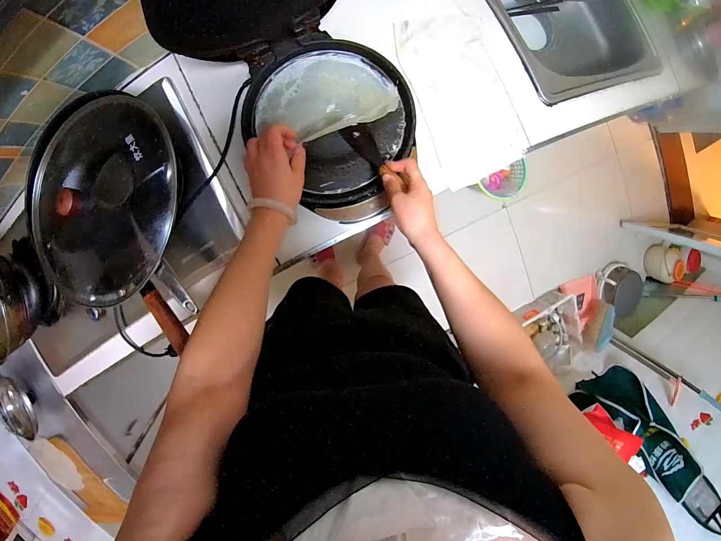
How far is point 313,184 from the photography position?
55.7cm

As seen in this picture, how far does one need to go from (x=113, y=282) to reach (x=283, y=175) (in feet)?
1.096

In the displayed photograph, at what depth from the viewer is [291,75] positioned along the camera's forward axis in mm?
499

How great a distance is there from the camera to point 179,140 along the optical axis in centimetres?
52.1

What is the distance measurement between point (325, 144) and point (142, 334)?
0.520 metres

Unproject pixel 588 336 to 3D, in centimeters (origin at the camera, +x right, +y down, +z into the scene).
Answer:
(105.7, 28.9, 132.1)

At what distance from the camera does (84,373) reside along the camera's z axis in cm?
58.6

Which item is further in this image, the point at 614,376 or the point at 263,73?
the point at 614,376

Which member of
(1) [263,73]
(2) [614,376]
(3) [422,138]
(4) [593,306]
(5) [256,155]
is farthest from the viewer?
(4) [593,306]

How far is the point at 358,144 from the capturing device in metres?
0.552

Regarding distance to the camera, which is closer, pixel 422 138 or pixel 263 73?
pixel 263 73

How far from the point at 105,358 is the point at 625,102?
52.57 inches

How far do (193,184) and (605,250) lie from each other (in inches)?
67.58

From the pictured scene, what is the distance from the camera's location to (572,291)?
1419 millimetres

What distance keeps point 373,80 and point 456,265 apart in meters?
0.341

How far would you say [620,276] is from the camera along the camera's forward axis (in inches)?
53.66

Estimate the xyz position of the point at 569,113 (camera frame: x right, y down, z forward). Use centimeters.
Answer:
(44.3, -33.8, 57.9)

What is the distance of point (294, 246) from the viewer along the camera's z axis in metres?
0.603

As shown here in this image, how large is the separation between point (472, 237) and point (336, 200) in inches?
42.09

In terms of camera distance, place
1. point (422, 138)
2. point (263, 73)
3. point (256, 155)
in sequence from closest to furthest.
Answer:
point (256, 155), point (263, 73), point (422, 138)

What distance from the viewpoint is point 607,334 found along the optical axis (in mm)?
1267

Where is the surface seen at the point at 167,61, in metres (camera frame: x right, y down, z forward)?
(-0.358, -0.403, 0.491)

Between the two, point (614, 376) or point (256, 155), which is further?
point (614, 376)
